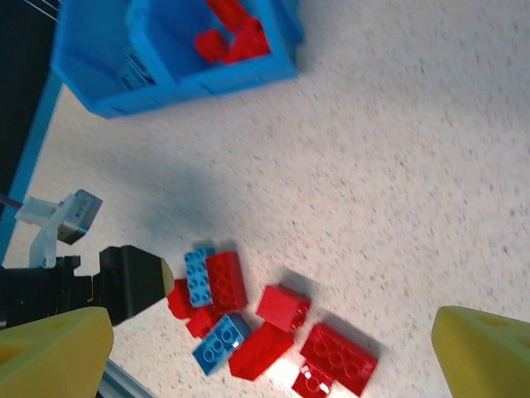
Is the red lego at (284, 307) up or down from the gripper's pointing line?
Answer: down
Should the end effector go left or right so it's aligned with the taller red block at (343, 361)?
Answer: right
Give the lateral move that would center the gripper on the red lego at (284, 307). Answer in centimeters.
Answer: 1.5 cm right
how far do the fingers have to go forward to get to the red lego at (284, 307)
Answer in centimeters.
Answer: 16.4 cm
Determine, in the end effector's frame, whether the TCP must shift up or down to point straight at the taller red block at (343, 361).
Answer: down
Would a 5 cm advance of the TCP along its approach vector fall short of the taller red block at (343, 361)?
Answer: yep
